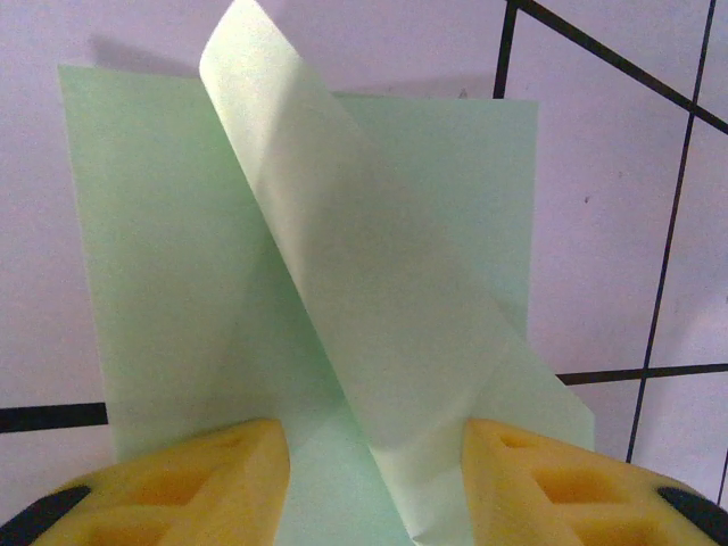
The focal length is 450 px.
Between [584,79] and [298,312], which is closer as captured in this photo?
[298,312]

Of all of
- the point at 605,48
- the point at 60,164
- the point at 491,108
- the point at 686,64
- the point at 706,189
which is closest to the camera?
the point at 60,164

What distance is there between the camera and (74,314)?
7.1 centimetres

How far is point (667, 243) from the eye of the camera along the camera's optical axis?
167mm

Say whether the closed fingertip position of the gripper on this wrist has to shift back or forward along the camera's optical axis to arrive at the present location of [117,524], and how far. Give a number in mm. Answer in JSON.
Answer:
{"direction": "back", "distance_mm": 36}

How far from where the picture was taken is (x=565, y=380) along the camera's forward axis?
14.4 centimetres

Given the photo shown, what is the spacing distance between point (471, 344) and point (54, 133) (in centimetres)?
8.6

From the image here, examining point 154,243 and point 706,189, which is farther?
point 706,189

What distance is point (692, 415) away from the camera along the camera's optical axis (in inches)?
7.80

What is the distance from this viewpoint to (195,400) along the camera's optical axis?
8.3 cm

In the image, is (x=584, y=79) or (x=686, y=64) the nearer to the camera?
(x=584, y=79)

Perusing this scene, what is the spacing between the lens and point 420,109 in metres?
0.101

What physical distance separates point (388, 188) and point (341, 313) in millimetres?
28

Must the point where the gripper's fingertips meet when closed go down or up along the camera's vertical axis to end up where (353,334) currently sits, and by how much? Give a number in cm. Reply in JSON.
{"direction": "up", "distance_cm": 2.2}

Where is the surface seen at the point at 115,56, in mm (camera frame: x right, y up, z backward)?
(-39, 34, -70)

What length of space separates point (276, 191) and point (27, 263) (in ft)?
0.133

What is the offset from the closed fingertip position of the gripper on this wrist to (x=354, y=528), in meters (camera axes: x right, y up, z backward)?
(-0.003, -0.026, -0.013)

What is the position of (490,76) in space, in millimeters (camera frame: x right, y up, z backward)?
(32, 49, -111)

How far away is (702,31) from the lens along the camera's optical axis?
160 millimetres

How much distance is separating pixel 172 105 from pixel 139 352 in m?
0.042

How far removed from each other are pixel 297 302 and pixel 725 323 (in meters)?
0.213

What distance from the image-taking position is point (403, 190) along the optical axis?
9.9cm

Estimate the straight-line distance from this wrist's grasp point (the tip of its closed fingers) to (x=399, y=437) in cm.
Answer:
0.9

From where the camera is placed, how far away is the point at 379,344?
0.095 metres

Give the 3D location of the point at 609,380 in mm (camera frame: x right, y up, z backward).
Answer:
(87, -37, -158)

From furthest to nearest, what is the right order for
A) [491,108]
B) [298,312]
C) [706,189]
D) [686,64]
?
[706,189] > [686,64] > [491,108] > [298,312]

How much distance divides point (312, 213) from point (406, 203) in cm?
2.3
